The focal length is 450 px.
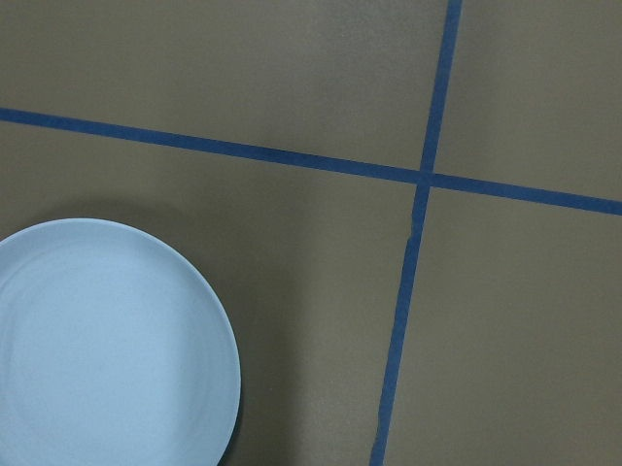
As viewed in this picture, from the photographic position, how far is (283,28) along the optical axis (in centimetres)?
33.5

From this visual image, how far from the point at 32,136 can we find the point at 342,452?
0.34 metres

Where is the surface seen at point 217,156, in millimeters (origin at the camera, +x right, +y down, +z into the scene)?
(-72, -57, 340)

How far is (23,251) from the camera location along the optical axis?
33.0cm

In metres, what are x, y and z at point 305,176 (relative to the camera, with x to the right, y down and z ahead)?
(-0.005, -0.042, 0.337)

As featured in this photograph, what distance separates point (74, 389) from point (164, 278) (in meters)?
0.12

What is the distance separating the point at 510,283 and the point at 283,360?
0.587 ft

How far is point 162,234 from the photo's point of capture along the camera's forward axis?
0.35 metres

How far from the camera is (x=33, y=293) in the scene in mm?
342

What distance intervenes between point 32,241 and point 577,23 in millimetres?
427

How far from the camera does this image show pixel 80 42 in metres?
0.34

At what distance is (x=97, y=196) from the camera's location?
0.35 m

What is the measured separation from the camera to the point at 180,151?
1.119ft

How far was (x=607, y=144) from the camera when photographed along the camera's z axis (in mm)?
326

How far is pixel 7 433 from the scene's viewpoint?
342 mm

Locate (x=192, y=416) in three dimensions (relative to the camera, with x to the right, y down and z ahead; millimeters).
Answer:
(-90, 139, 338)

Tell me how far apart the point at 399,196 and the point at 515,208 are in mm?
85

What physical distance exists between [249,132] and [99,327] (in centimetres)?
18.8
